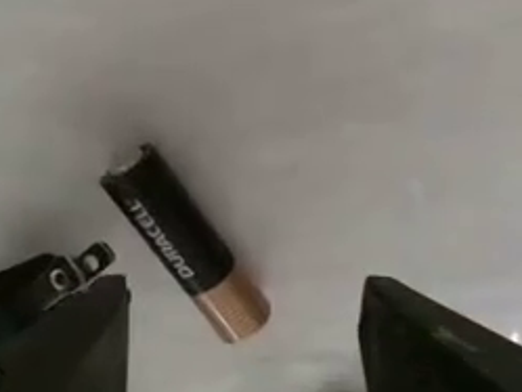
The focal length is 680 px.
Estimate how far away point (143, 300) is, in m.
0.177
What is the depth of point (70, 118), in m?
0.157
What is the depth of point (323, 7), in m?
0.146
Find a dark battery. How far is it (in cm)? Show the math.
Position in the image: (151, 198)
Opposite edges: (164, 263), (213, 227)
Size in pixels = sqrt((213 - 164)^2 + (263 - 227)^2) = 61 px
True size ≈ 1.4 cm
Depth = focal length * true size / size in pixels = 680 * 1.4 / 61 = 15.6 cm
